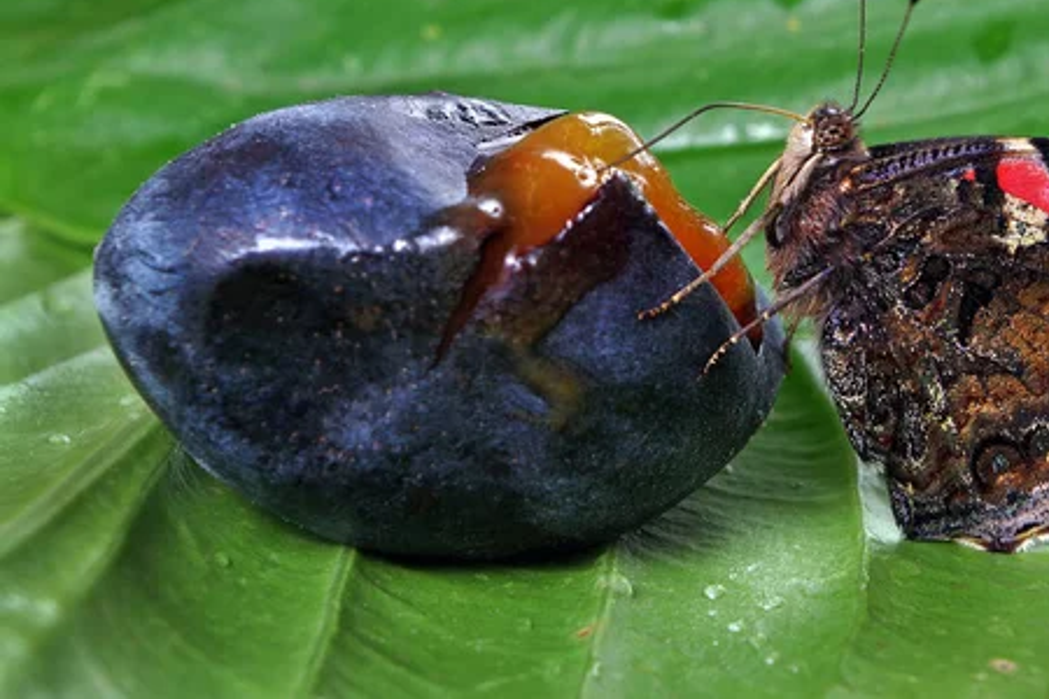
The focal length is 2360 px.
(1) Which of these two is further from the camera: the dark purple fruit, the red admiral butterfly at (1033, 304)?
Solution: The red admiral butterfly.
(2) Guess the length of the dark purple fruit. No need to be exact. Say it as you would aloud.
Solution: Four centimetres.
